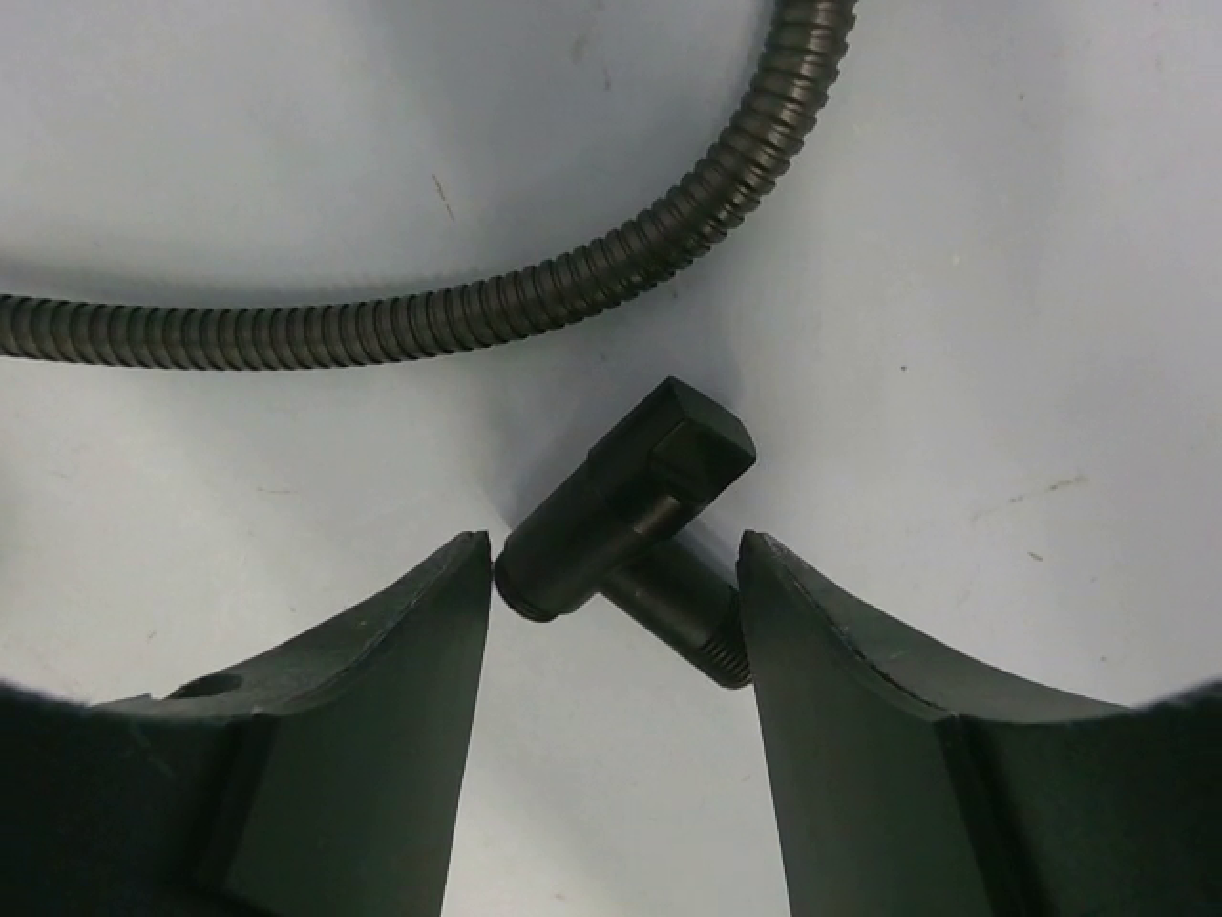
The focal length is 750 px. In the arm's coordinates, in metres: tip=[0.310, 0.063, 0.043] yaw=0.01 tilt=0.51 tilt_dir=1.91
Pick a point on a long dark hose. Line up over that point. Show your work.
Long dark hose: at (287, 337)
Spot straight below the gripper: (619, 533)
Offset right in the image: about -0.073 m
Offset up in the image: about 0.038 m
Image right, in the arm's axes = (cos(yaw), sin(yaw)) = (cos(0.01), sin(0.01)) = (1.000, 0.010)
Image up, in the arm's axes = (-sin(yaw), cos(yaw)) = (-0.010, 1.000)
Move = offset right * image right + offset up * image up = -0.073 * (1.000, 0.010) + 0.038 * (-0.010, 1.000) = (-0.073, 0.037) m
Target = tip + move = (0.310, 0.063) + (-0.073, 0.037) = (0.237, 0.100) m
Length of the move = sqrt((-0.073)^2 + 0.037^2) = 0.082 m
Lined up to begin with (within 0.02 m)? 0.082 >= 0.02, so no
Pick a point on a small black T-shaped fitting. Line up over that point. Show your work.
Small black T-shaped fitting: at (631, 507)
Spot straight below the gripper: (619, 533)
Offset right in the image: about 0.002 m
Offset up in the image: about 0.006 m
Image right, in the arm's axes = (cos(yaw), sin(yaw)) = (cos(0.01), sin(0.01)) = (1.000, 0.010)
Image up, in the arm's axes = (-sin(yaw), cos(yaw)) = (-0.010, 1.000)
Move = offset right * image right + offset up * image up = 0.002 * (1.000, 0.010) + 0.006 * (-0.010, 1.000) = (0.002, 0.006) m
Target = tip + move = (0.310, 0.063) + (0.002, 0.006) = (0.312, 0.069) m
Length of the move = sqrt(0.002^2 + 0.006^2) = 0.006 m
Lined up to begin with (within 0.02 m)? 0.006 < 0.02, so yes
